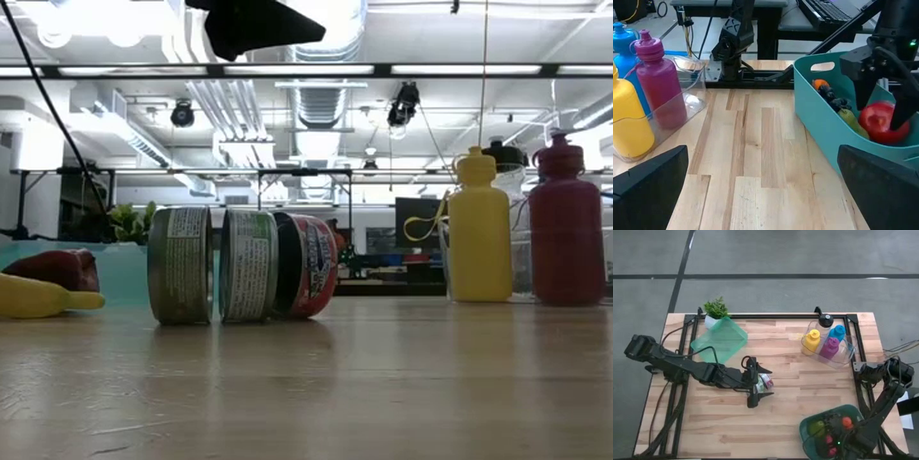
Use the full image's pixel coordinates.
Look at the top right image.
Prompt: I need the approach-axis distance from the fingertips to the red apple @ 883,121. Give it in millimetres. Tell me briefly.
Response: Looking down the gripper's axis, the fingertips are behind the red apple @ 883,121 by 244 mm.

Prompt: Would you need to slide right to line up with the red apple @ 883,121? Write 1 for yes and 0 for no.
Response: 1

